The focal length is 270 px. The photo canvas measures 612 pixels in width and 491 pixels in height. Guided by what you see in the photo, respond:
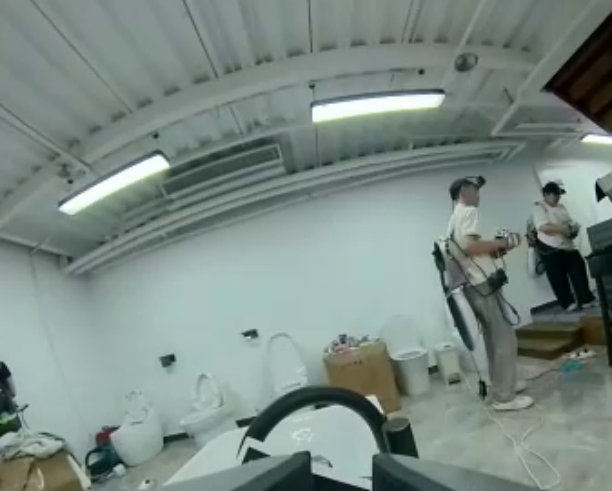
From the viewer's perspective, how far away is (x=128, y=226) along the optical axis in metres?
3.95

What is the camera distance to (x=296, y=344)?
369.6cm

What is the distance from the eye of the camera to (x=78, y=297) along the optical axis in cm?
397.2

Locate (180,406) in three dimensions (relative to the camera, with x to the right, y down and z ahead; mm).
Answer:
(-2007, 2364, 3597)

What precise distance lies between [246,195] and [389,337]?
272.8cm

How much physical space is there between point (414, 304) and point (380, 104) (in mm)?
2620

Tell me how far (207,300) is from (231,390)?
1370 millimetres

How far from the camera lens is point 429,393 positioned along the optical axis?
2667mm

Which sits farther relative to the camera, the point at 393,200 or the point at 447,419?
the point at 393,200

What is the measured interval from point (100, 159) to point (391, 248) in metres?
3.89

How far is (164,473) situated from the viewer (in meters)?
2.32

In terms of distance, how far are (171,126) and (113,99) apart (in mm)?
676

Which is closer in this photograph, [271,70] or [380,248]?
[271,70]

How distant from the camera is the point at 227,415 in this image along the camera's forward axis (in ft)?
10.46

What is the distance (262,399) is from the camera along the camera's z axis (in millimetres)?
3532

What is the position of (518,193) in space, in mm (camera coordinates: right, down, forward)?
(3662, -1093, 4126)

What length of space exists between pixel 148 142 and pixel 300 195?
2.12 meters

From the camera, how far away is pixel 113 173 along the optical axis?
8.940 ft

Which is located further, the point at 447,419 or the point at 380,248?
the point at 380,248

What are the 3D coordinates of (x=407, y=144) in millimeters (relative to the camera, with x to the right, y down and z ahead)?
(1546, -1632, 4182)

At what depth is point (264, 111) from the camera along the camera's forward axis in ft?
10.19

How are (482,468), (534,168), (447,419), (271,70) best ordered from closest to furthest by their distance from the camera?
(482,468)
(447,419)
(271,70)
(534,168)

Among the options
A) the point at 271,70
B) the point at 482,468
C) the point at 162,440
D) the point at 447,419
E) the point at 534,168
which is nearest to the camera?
the point at 482,468
